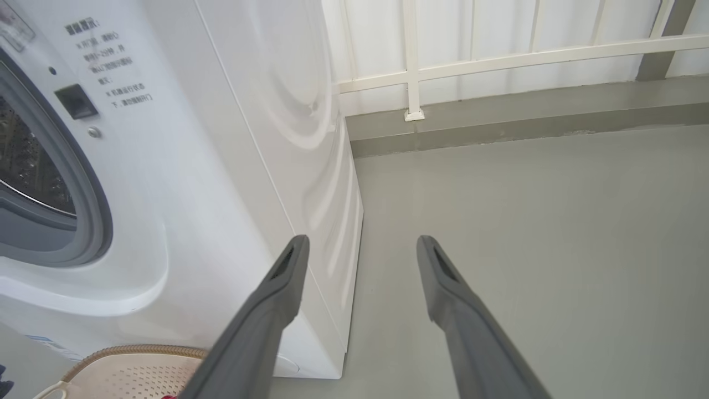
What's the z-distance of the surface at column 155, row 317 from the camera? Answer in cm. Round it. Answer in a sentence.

Relative to the camera, the surface at column 155, row 317 sits at a depth of 36 cm.

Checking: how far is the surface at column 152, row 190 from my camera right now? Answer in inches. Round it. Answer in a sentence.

In this image, the depth of the surface at column 152, row 190 is roughly 8 in.

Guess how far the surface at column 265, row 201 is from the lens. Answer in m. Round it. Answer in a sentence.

Relative to the camera, the surface at column 265, row 201 sits at a depth of 0.25 m.

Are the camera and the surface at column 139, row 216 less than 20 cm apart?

no

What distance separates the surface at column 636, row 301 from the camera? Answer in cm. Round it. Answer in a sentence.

The distance between the lens and the surface at column 636, row 301 is 48 cm.

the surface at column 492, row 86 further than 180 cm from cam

no

